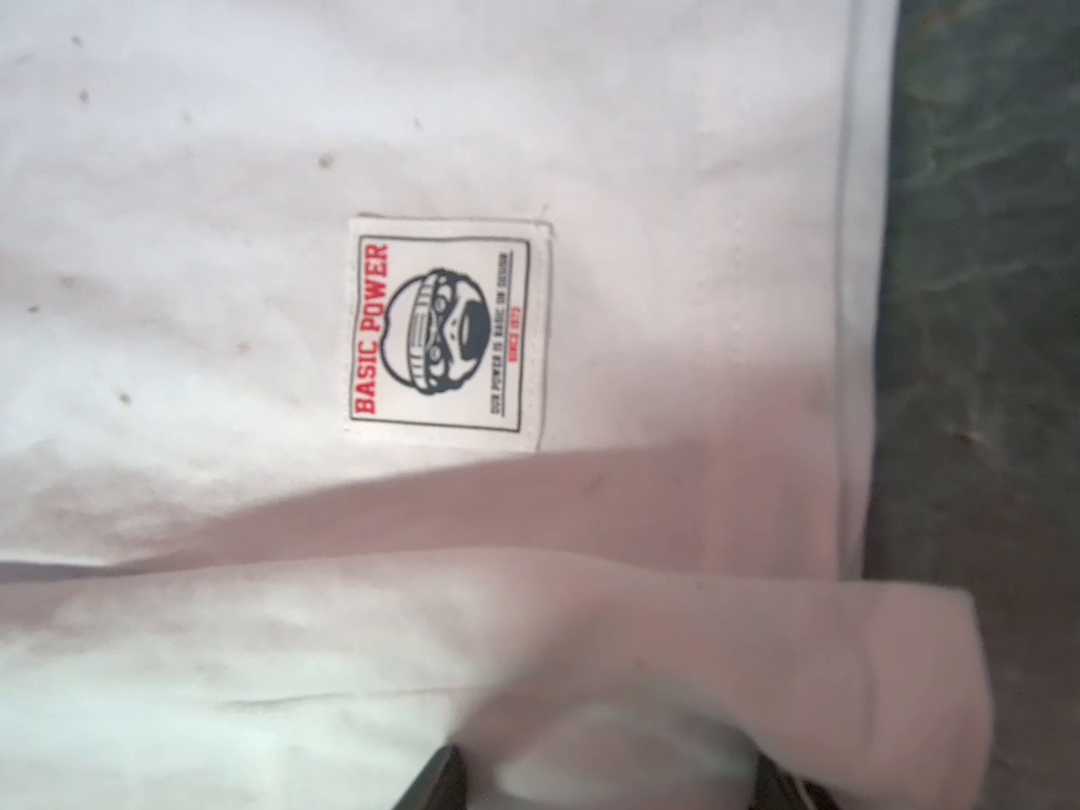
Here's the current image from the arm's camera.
**What gripper opening do I need for the sewn label at (449, 283) (cm)?**
3.5

**Estimate the camera's range to the cloth at (172, 609). In cm, please.**
9.4

